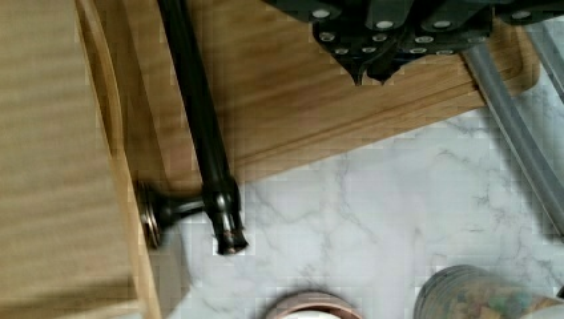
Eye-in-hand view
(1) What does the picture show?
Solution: A black gripper is above wooden panels, a dark bar handle and a white marble-patterned surface with round containers at its edge.
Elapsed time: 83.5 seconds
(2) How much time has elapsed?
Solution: 83.5 seconds
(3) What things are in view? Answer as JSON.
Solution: ["black gripper", "dark bar handle", "wooden panels", "marble-patterned surface", "grey metal rail", "round containers"]
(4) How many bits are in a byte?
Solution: Eight bits
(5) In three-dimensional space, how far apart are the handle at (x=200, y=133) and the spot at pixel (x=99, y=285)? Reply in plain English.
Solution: Roughly 16.6 centimetres in a straight line.
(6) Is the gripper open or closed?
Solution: It looks closed
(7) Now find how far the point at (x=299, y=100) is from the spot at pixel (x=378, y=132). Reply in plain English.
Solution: approx 7.6 centimetres
